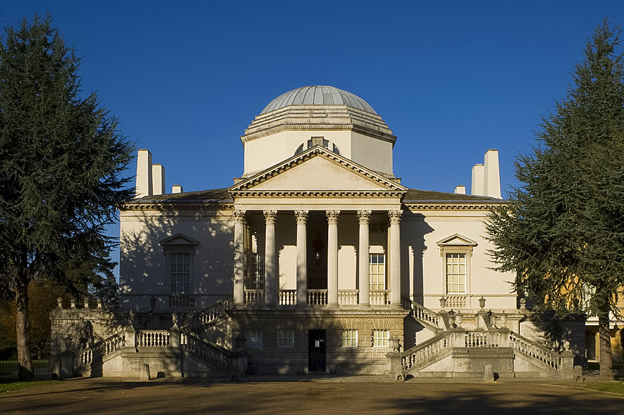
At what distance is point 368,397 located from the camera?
79.0ft

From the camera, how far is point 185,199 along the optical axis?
134 ft

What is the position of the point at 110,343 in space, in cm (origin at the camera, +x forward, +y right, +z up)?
(3338, -917, -620)

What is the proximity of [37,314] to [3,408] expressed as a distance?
40.4 metres

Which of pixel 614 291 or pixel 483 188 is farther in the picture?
pixel 483 188

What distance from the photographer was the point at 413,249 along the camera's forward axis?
40.4 meters

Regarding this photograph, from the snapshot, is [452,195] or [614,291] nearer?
[614,291]

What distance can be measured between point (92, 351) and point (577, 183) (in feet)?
72.8

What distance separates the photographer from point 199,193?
44.0m

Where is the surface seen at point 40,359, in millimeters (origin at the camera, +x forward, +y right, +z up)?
(62594, -23171, -13012)

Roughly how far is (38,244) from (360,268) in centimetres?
1568

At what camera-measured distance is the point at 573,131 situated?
31.7 metres

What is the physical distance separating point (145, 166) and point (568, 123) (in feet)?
85.8

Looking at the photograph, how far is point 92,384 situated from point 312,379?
30.7 ft

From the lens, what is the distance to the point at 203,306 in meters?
40.1

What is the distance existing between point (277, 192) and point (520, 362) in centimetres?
1422

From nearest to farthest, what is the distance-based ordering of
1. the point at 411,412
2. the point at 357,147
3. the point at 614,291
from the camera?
the point at 411,412
the point at 614,291
the point at 357,147

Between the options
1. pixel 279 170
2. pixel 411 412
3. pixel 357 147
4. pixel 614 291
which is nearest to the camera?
pixel 411 412

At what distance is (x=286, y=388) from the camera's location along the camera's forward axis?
90.0 feet

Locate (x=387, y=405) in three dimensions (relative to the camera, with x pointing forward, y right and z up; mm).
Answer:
(21766, 2253, -5878)

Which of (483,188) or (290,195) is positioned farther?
(483,188)

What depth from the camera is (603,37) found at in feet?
106

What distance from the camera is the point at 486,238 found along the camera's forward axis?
39.3 metres
